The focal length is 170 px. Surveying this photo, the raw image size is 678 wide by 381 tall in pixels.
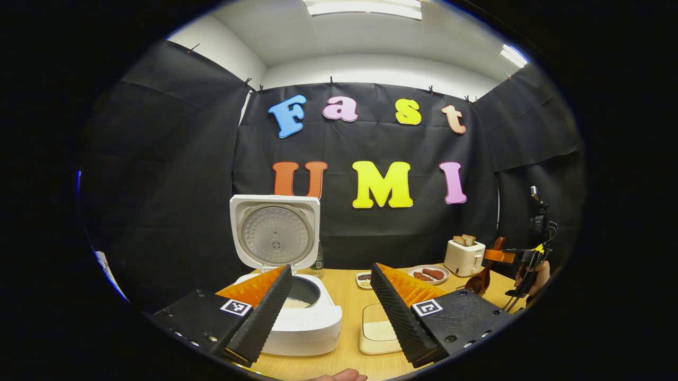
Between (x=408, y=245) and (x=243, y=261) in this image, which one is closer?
(x=243, y=261)

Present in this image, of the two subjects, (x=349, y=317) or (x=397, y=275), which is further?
(x=349, y=317)

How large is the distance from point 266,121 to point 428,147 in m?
1.020

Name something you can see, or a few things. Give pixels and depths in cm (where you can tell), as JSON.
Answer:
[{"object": "white rice cooker", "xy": [296, 317], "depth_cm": 18.6}, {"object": "small sectioned dish", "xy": [364, 279], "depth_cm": 60.7}, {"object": "wooden spoon", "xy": [485, 278]}, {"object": "wooden table", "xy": [347, 296], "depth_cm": 48.1}, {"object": "white toaster", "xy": [464, 256], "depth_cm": 47.9}]

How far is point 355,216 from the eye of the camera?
861mm

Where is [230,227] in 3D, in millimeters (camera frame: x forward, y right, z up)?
(791, -599, -218)

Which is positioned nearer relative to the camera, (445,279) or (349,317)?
(349,317)

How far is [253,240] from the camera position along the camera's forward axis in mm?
383

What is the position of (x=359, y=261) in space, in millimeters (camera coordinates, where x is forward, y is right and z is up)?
(823, 117, -406)

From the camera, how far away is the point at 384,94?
905 millimetres

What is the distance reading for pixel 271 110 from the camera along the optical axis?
3.029ft

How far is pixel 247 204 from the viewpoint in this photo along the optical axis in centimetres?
36.0

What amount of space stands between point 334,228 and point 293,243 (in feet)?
1.475

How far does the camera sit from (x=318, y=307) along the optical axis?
0.744 feet

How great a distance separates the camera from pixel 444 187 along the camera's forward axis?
2.723 feet

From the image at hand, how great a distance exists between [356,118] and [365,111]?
0.271ft

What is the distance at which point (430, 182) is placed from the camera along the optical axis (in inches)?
33.50

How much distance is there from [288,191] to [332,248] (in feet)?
1.370
